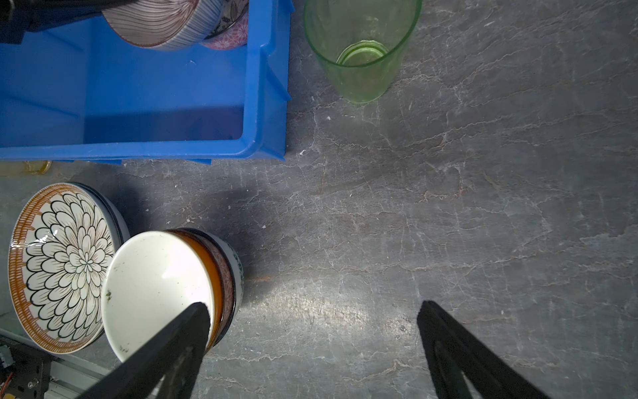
<question>Would you say the plastic bin at [103, 100] is farther from the viewer than the green cup at [364, 73], or closer to the viewer?
A. closer
B. farther</question>
<answer>B</answer>
<question>What lateral direction should the gripper take to retreat from the green cup at [364, 73]?
A. right
B. left</question>
<answer>B</answer>
<question>When the plastic bin at [103, 100] is moved to the green cup at [364, 73], does it go right or left in the photo?
A. left
B. right</question>
<answer>B</answer>
